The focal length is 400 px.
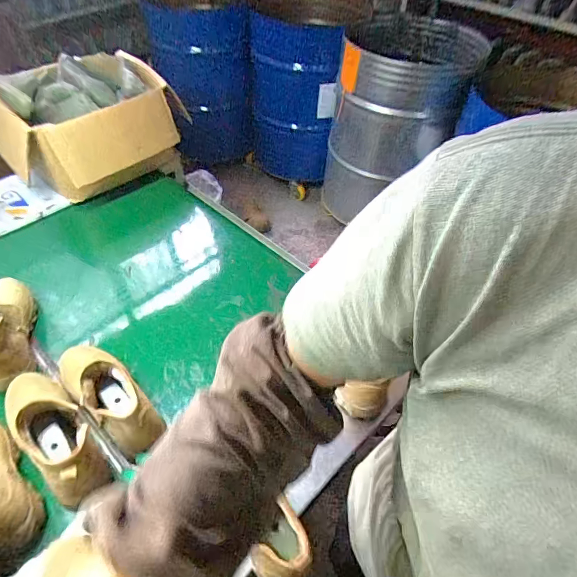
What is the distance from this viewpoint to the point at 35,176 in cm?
110.8

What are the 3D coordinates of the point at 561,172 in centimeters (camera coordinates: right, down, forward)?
(11.9, -5.0, 17.6)

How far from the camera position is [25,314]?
0.849 meters

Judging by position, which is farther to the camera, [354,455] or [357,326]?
[354,455]

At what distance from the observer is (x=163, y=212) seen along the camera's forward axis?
54.47 inches

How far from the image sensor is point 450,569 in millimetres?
283

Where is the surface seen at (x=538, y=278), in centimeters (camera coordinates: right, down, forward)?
(11.4, -0.4, 18.4)

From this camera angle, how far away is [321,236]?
2.137 meters

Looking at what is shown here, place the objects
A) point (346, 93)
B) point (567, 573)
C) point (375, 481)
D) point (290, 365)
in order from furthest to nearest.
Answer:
point (346, 93) → point (375, 481) → point (290, 365) → point (567, 573)

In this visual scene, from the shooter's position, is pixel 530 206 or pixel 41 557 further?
pixel 41 557

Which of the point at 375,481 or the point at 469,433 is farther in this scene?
the point at 375,481

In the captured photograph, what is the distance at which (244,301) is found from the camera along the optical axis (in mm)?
976

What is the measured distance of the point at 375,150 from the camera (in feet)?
5.316

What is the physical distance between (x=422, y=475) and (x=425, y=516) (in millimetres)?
30

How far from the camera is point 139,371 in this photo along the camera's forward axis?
81.7 cm

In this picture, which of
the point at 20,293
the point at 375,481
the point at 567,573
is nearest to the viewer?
the point at 567,573

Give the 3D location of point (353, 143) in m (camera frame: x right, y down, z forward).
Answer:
(0.261, -0.581, 1.610)

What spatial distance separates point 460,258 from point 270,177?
193.2 cm

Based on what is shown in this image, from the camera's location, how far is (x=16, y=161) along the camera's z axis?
108.3 cm

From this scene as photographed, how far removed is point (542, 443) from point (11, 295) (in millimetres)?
1021

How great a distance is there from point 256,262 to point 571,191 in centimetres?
88.9

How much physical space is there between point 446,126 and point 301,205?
906 millimetres

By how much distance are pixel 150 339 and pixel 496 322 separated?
0.786 meters
